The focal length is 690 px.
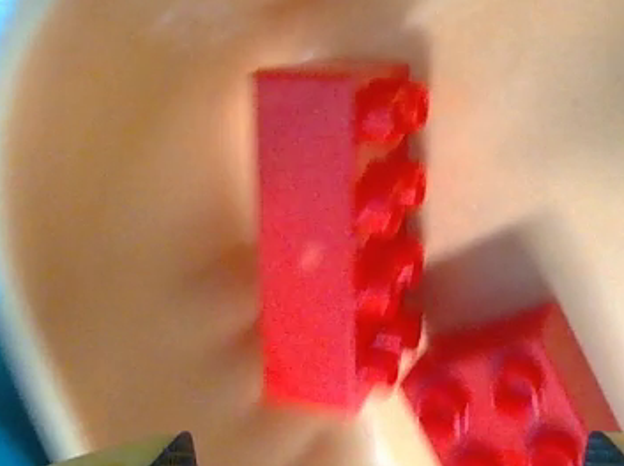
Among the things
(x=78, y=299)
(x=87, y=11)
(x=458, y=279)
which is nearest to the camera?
(x=87, y=11)

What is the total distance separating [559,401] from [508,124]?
52 mm

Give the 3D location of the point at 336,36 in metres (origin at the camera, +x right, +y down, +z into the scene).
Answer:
(0.005, -0.039, 0.136)

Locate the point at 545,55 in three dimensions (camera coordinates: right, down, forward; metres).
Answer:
(0.043, -0.033, 0.123)

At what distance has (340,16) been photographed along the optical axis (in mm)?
132

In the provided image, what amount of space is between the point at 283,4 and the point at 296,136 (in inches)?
0.93

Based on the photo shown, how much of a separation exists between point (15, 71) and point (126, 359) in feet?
0.170

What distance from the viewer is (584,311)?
13.4 centimetres

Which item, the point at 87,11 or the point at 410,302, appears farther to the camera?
the point at 410,302

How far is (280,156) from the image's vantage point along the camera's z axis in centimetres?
12.5

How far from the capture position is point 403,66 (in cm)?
13.5

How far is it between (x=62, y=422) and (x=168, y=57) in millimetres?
61

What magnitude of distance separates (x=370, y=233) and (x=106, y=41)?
0.180 feet

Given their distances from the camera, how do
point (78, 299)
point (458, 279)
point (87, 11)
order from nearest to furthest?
point (87, 11) < point (78, 299) < point (458, 279)

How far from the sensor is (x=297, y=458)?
152 mm

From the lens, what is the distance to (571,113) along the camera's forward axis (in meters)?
0.124

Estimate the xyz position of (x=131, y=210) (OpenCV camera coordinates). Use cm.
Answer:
(-3.2, -0.4, 12.6)

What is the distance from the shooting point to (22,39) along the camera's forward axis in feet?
0.320

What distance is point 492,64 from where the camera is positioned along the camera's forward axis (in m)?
0.128

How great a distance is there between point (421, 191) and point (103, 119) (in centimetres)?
6.2

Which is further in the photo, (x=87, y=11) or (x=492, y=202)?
(x=492, y=202)

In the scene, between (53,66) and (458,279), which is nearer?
(53,66)

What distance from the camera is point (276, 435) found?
0.148 meters
